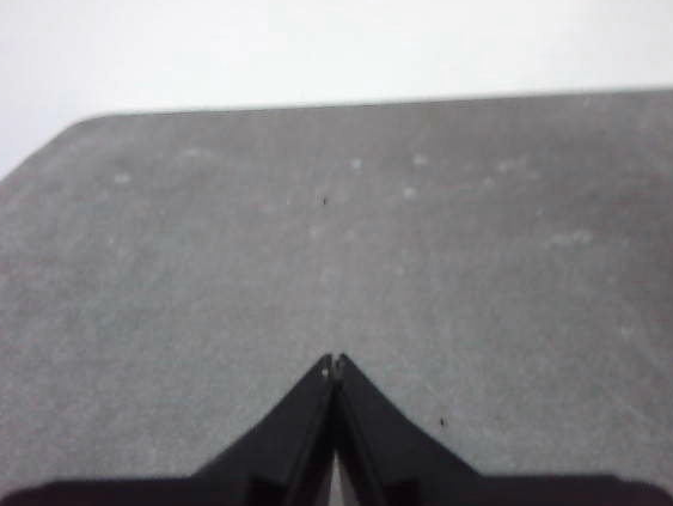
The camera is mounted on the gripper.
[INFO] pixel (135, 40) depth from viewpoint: 68.6cm
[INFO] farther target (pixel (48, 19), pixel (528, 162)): pixel (48, 19)
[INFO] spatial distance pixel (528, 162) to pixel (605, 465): 35.0cm
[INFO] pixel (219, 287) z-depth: 38.5cm
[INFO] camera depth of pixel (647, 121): 61.0cm
